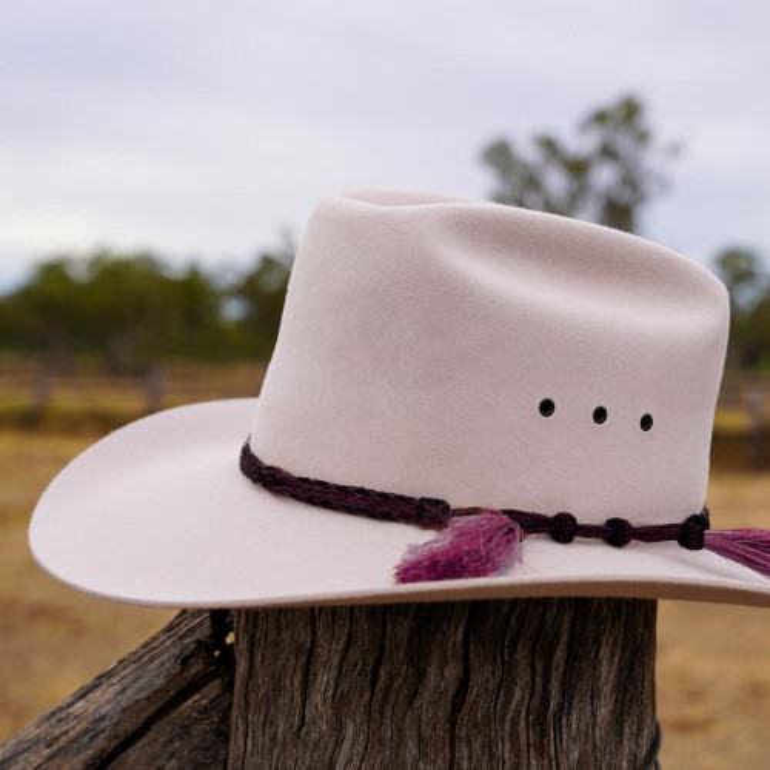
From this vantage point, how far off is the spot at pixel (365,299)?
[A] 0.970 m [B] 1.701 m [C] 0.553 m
C
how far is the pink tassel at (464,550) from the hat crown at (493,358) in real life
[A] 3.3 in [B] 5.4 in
A
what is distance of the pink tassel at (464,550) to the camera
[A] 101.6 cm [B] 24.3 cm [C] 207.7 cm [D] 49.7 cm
D
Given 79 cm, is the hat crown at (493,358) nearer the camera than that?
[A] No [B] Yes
B
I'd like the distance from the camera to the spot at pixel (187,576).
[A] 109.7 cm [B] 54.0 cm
B
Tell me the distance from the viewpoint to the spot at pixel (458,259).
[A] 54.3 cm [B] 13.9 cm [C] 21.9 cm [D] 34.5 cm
A
